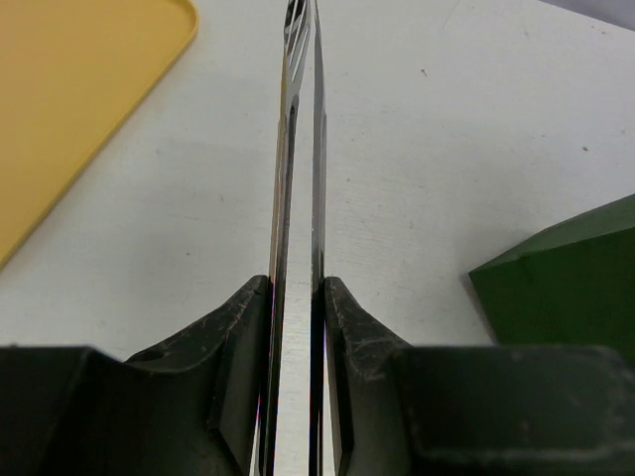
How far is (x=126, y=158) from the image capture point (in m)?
0.31

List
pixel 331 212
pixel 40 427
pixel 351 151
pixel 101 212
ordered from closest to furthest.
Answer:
pixel 40 427
pixel 101 212
pixel 331 212
pixel 351 151

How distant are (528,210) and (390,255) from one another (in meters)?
0.16

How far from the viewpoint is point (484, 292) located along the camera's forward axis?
1.073 feet

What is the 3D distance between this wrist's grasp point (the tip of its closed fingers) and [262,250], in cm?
16.5

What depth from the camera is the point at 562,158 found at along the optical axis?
42.4cm

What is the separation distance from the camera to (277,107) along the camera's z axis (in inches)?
13.97

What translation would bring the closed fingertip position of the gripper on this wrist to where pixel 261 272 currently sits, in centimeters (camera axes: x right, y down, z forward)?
(-3.3, 0.7, 15.6)

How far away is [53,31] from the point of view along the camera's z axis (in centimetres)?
32.2

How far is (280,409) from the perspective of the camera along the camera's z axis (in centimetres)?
27.8

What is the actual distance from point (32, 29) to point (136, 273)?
0.23 metres

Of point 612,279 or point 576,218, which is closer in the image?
point 612,279

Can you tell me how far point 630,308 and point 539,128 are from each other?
0.889ft

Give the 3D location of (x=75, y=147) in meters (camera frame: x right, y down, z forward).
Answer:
(-0.181, -0.073, 0.298)

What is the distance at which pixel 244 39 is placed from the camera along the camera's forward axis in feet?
1.21

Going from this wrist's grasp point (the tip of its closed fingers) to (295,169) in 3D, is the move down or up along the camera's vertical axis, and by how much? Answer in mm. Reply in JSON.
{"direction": "up", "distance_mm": 80}

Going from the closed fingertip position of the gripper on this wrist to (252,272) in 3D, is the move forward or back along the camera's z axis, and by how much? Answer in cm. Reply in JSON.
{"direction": "forward", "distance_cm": 15.4}

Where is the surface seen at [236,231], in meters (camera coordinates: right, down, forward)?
(-0.058, -0.008, 0.310)

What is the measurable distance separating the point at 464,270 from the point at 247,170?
21.1cm

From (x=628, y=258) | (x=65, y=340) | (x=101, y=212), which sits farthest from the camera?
(x=101, y=212)

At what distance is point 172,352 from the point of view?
0.08 meters

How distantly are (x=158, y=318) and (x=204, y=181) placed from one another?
114 millimetres

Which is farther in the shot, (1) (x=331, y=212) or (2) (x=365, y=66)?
(2) (x=365, y=66)

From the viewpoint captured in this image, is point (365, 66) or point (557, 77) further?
point (557, 77)

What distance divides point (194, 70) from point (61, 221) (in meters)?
0.17

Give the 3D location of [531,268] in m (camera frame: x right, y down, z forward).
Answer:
(0.160, 0.019, 0.280)

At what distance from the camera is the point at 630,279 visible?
8.71 inches
